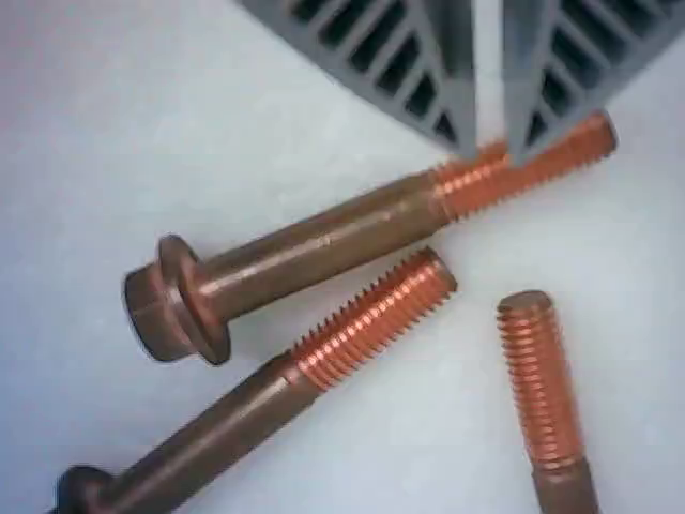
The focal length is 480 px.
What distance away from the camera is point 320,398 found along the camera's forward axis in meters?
0.162

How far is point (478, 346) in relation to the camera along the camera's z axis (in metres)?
0.164

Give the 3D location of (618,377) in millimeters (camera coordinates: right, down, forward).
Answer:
(89, 38, 157)

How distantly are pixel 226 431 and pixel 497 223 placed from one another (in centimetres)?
11.5

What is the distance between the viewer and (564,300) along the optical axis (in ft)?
0.542

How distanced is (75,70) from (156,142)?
0.055 metres

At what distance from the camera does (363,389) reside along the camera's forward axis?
6.39 inches

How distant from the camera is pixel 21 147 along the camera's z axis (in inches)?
7.97

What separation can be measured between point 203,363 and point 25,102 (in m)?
0.142

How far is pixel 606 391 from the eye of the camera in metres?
0.156

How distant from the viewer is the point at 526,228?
0.574 ft

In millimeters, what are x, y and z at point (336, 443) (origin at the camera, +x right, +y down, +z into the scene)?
(-2, 60, 158)

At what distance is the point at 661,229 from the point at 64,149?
23.2 centimetres

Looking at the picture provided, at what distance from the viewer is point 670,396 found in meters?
0.154
